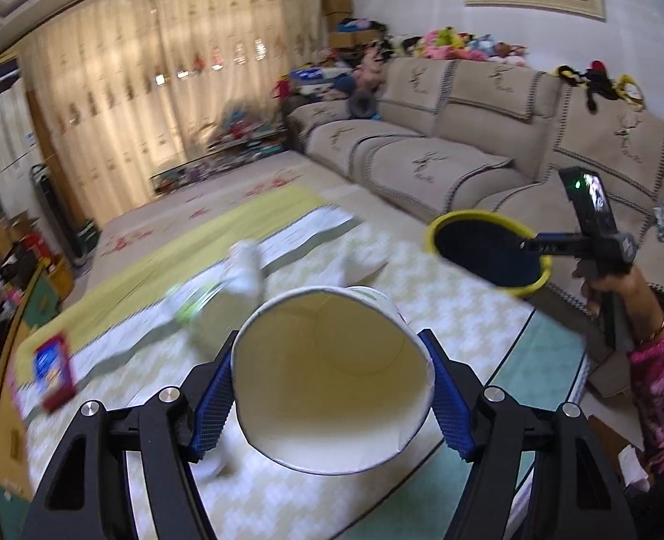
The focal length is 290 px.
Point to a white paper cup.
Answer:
(330,379)

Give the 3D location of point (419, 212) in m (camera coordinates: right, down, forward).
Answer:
(0.419, -0.274, 1.330)

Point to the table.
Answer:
(448,322)

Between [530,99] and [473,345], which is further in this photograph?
[530,99]

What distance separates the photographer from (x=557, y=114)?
0.978m

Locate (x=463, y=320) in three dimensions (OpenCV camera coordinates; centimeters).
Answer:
(13.9, 5.4, 28.5)

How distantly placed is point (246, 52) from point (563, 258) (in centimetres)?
290.0

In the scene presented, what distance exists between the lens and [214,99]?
2282 millimetres

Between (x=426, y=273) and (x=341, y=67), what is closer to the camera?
(x=426, y=273)

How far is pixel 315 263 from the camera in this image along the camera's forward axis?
1.238 feet

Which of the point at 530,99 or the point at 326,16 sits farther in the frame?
the point at 326,16

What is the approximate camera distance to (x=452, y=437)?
67mm

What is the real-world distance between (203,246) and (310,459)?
0.386 metres

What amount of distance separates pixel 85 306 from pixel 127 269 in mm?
96

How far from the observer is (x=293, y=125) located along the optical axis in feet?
7.276

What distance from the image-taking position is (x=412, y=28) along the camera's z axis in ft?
5.528

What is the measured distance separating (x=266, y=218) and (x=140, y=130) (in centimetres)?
260.4

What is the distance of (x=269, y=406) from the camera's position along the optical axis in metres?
0.099

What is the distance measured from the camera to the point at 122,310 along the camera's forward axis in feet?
1.077
